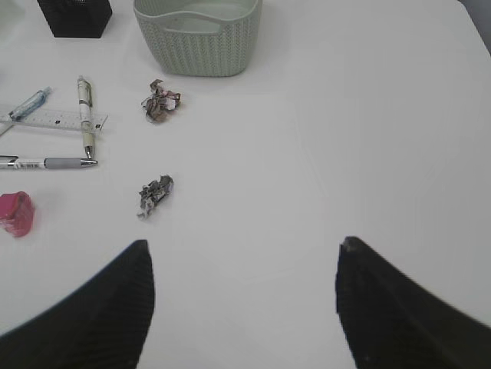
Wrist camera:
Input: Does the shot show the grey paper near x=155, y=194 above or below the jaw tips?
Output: Above.
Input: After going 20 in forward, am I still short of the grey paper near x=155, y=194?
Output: No.
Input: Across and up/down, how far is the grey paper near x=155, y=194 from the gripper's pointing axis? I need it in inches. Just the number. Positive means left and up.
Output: (3.4, -4.3)
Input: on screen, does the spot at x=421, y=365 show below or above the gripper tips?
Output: Below.
